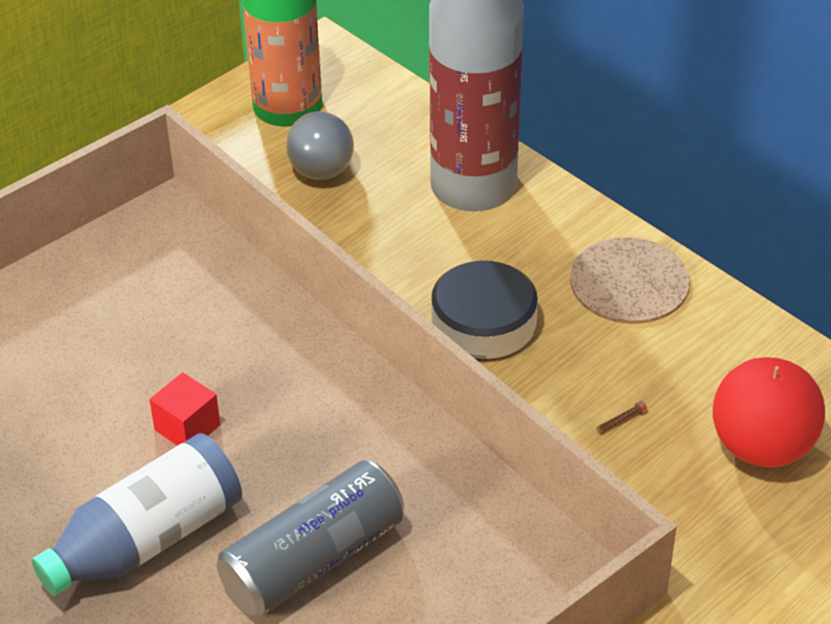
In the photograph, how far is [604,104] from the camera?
1944 millimetres

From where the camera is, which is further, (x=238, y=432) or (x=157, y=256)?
(x=157, y=256)

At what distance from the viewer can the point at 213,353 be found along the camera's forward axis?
148.8 cm

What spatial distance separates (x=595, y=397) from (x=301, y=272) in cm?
26.3

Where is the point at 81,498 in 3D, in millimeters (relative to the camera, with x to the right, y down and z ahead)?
(-248, 138, 1385)

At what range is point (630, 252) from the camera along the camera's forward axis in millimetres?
1563

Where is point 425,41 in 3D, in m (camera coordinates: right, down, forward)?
(0.016, -0.425, 2.931)

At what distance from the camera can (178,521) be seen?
1321mm

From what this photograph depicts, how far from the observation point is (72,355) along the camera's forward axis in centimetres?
148.8

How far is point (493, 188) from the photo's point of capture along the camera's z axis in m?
1.59

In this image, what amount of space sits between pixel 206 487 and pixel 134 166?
0.38 meters

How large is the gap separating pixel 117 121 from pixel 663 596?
0.85 m

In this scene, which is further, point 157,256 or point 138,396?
point 157,256

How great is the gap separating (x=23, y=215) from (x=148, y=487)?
1.085 ft

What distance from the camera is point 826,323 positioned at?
1.86m

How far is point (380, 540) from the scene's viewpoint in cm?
135.5

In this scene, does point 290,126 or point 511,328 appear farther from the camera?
point 290,126
